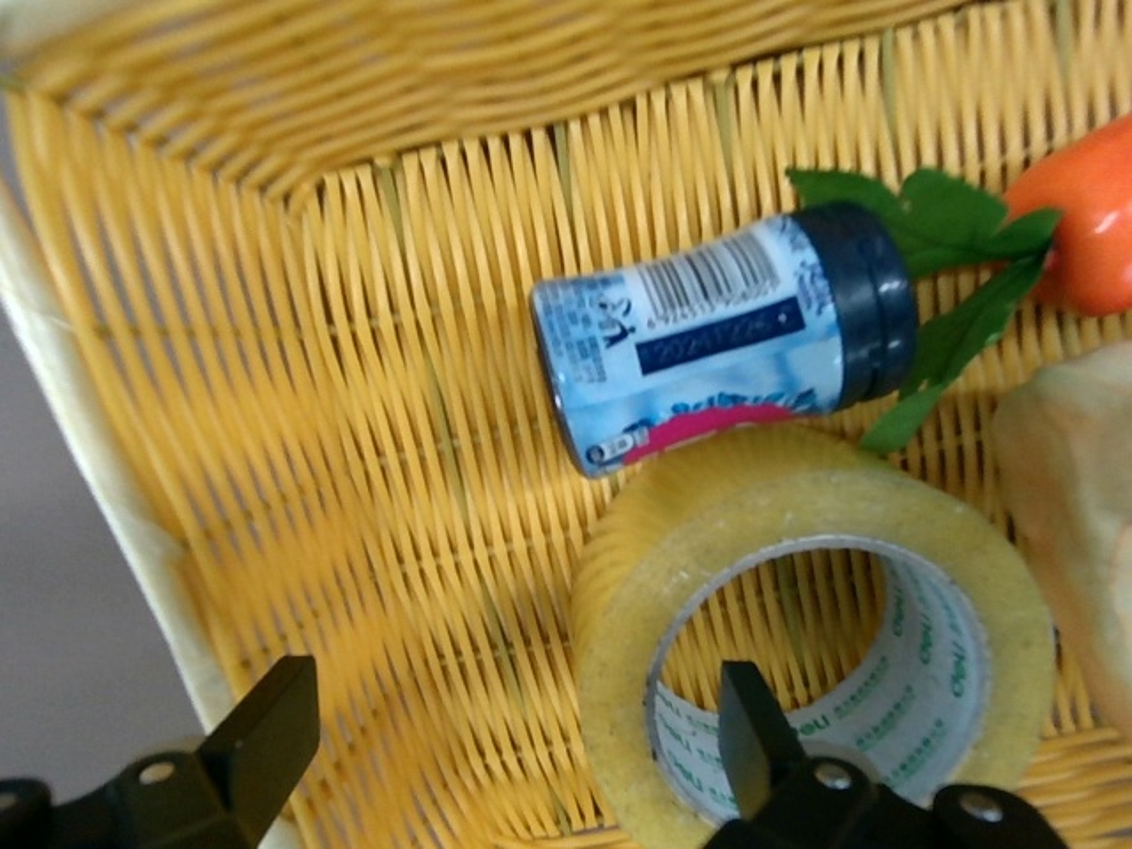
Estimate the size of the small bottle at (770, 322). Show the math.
True span ≈ 7.7 cm
Endpoints: (550, 385), (908, 284)
Span in pixels = √((908 - 550)² + (385 - 284)²) = 372 px
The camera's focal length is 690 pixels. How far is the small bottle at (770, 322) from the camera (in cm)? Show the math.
Depth = focal length × true span / span in pixels = 690 × 7.7 / 372 = 14.3 cm
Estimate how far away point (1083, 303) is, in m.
0.16
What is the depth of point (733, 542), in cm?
14.9
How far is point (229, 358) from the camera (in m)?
0.16
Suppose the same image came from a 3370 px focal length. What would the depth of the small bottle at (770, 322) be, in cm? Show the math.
Depth = focal length × true span / span in pixels = 3370 × 7.7 / 372 = 69.8 cm
